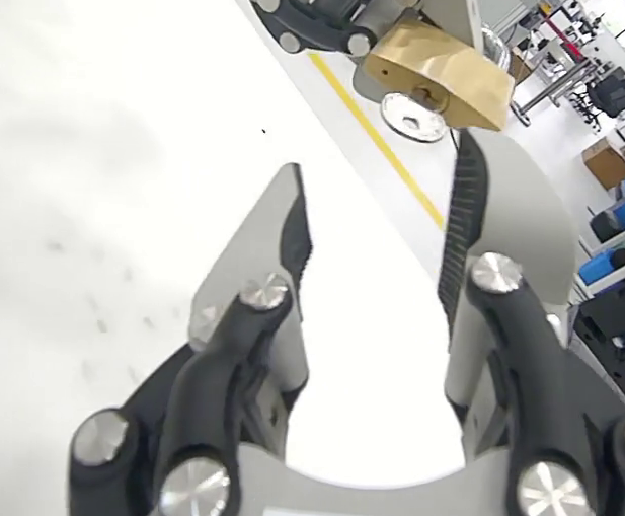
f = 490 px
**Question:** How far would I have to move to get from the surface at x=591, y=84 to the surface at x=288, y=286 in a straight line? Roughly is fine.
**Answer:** Estimated: 258 inches.

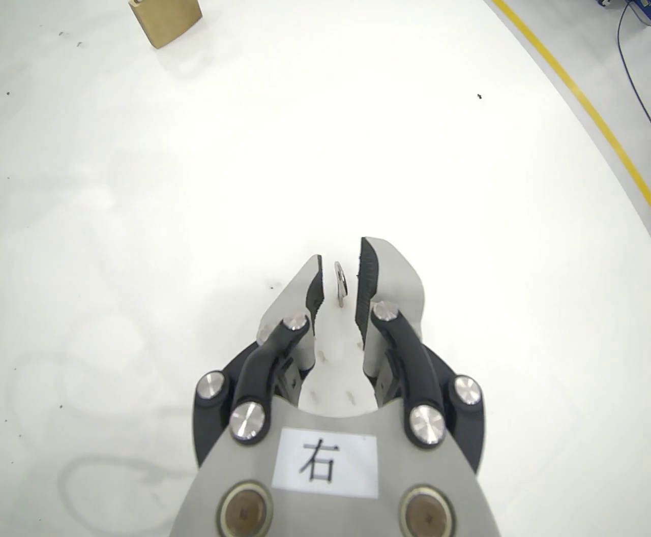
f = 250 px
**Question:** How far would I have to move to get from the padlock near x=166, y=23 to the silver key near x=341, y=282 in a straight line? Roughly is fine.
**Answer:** Estimated: 8 inches.

